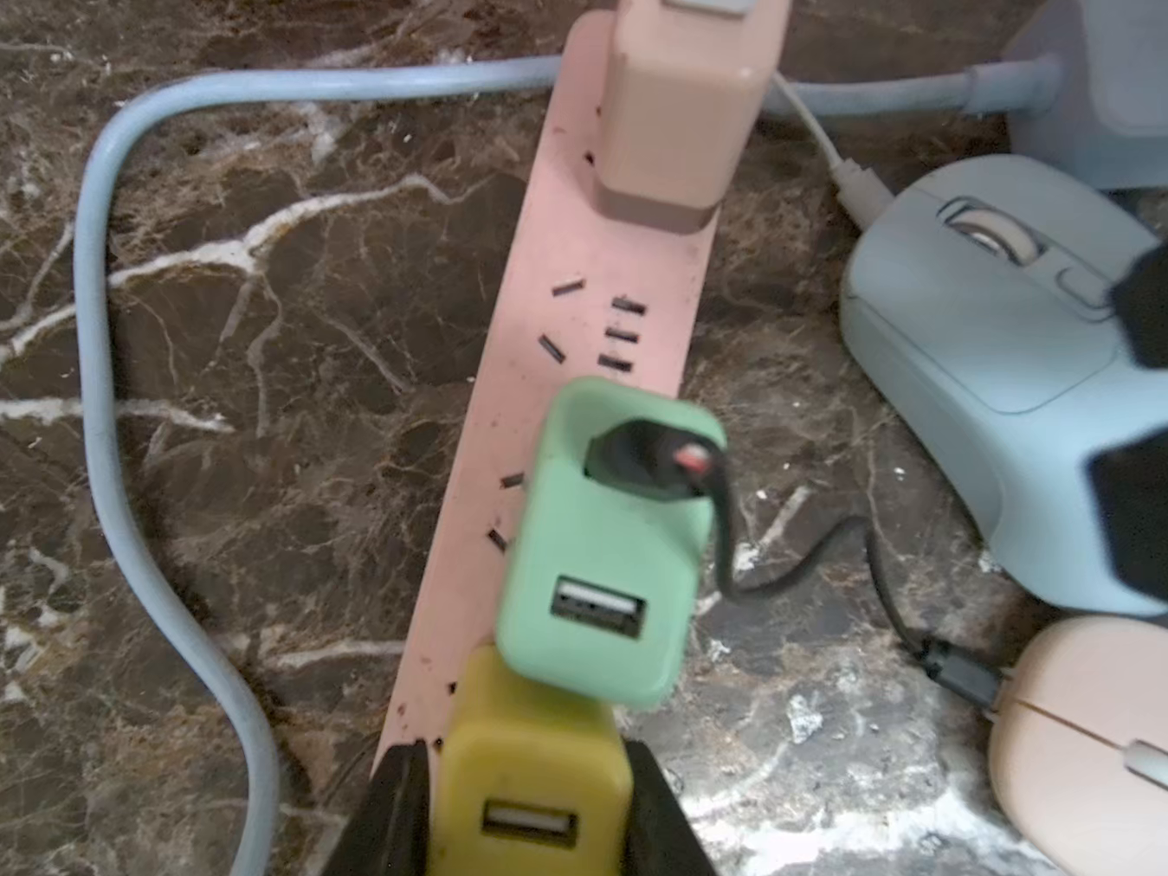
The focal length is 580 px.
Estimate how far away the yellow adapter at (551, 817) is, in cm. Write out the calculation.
Physical size ~ 2.5 cm
Endpoints: (434, 803), (625, 826)
Size in the image = sqrt((625 - 434)**2 + (826 - 803)**2) = 192 px
Distance from the camera = focal length * physical size / size in the image = 580 * 2.5 / 192 = 7.6 cm
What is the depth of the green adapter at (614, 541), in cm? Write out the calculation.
Physical size ~ 2.4 cm
Endpoints: (520, 521), (700, 560)
Size in the image = sqrt((700 - 520)**2 + (560 - 521)**2) = 184 px
Distance from the camera = focal length * physical size / size in the image = 580 * 2.4 / 184 = 7.6 cm
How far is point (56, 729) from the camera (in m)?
0.154
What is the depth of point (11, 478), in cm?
16.2
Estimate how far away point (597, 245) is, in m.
0.132
